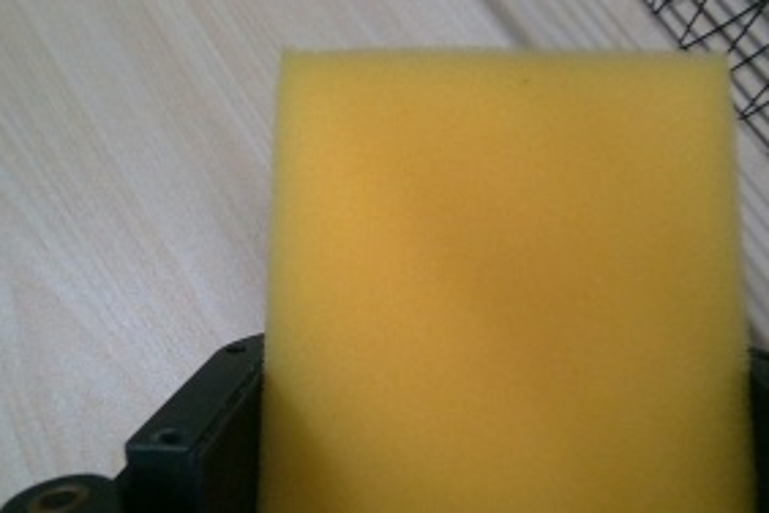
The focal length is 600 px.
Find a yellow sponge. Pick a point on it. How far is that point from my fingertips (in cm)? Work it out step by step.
Where the fingertips would meet: at (479, 358), depth ≈ 11.2 cm
Yellow sponge: at (508, 500), depth ≈ 7.7 cm
Forward = object depth − fingertip depth = 7.7 − 11.2 = -3.5 cm
Right of the fingertips ≈ 0.1 cm
Down from the fingertips ≈ 1.6 cm
Straight-line distance = √(forward² + right² + down²) = √((-3.5)² + 0.1² + 1.6²) = 3.8 cm
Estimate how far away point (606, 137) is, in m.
0.082
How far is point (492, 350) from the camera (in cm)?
7.9
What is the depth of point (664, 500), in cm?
7.7
